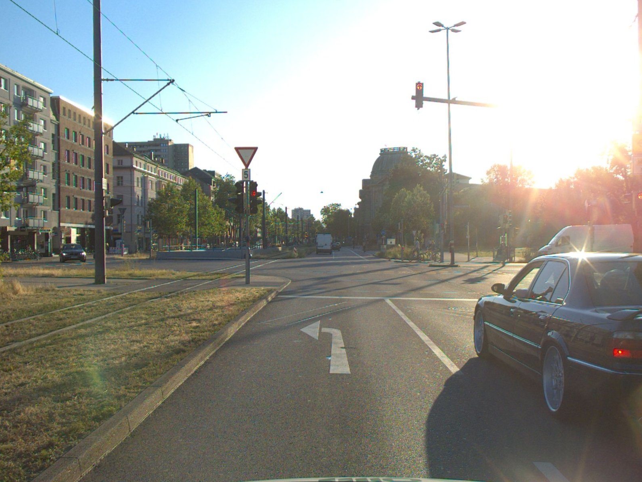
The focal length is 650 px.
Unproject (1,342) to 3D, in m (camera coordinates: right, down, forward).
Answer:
(-4.95, 1.50, 10.17)

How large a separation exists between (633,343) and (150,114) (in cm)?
2101

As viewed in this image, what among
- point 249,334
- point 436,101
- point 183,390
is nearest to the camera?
point 183,390

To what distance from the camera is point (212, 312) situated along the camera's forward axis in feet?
42.7

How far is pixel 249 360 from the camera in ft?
26.6

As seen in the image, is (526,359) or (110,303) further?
(110,303)

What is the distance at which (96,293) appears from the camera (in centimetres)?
2001

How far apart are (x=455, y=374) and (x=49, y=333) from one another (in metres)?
7.22

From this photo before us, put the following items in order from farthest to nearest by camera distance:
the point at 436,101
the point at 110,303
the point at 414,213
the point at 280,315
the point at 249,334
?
1. the point at 414,213
2. the point at 436,101
3. the point at 110,303
4. the point at 280,315
5. the point at 249,334

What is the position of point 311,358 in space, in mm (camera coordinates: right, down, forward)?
(-122, 1450, 8407)

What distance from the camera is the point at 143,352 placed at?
8.17 m

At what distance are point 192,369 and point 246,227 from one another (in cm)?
4982

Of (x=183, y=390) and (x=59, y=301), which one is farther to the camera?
(x=59, y=301)

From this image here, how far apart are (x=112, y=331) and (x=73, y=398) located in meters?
4.70

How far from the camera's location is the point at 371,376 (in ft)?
23.9

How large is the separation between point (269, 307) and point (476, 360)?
7348 mm

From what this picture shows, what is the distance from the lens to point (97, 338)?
9876 millimetres

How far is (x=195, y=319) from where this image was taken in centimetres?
1180

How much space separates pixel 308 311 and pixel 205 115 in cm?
1147

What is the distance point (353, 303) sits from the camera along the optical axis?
16.1m

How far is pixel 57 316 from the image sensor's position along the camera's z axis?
13877 millimetres

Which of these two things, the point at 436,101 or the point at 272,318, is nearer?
the point at 272,318

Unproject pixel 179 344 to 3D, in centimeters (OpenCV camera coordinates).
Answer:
(-194, 135, 897)
